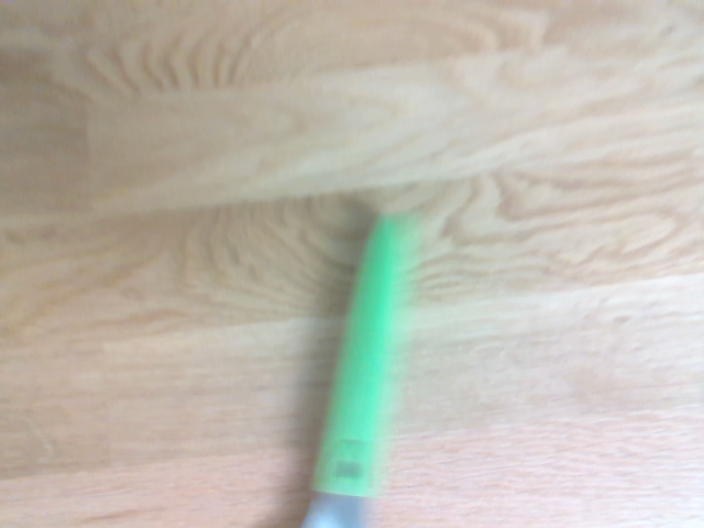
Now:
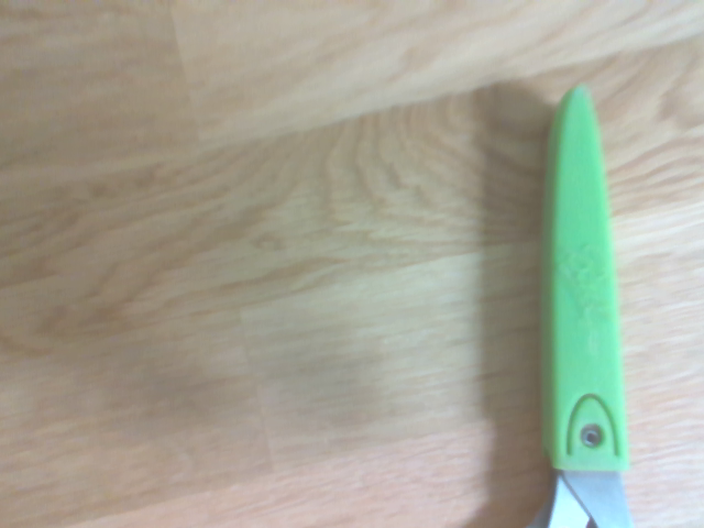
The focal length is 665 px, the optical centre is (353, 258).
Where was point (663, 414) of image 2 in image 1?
[406, 462]
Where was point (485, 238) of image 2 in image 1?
[296, 311]
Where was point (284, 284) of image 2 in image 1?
[140, 326]
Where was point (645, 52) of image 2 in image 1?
[439, 184]
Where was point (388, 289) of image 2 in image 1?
[217, 341]
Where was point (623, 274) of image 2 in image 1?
[394, 352]
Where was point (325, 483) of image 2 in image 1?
[147, 479]
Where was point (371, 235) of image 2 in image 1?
[210, 298]
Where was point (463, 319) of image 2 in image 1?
[270, 371]
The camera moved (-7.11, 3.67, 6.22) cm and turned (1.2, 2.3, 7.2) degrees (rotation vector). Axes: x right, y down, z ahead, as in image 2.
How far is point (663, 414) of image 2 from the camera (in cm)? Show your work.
Match in image 1: (406, 462)
Lens distortion: small
Corrected for the turn = (406, 462) rotated by (-1.2, -2.3, -7.2) degrees = (406, 470)
Shift in x = 406 − 663 = -257 px
Pixels from centre = 406 − 353 = 53 px
Depth = (focal length × move right − pixels from centre × move ahead) / shift = (665 × (-7.11) − 53 × 6.22) / (-257) = (-4728.15 − 329.66) / (-257) = -5057.81 / (-257) = 19.7 cm
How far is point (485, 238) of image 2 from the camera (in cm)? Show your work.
Match in image 1: (296, 311)
Lens distortion: small
Corrected for the turn = (296, 311) rotated by (-1.2, -2.3, -7.2) degrees = (277, 334)
Shift in x = 277 − 485 = -208 px
Pixels from centre = 277 − 353 = -76 px
Depth = (focal length × move right − pixels from centre × move ahead) / shift = (665 × (-7.11) − (-76) × 6.22) / (-208) = (-4728.15 − (-472.72)) / (-208) = -4255.43 / (-208) = 20.5 cm
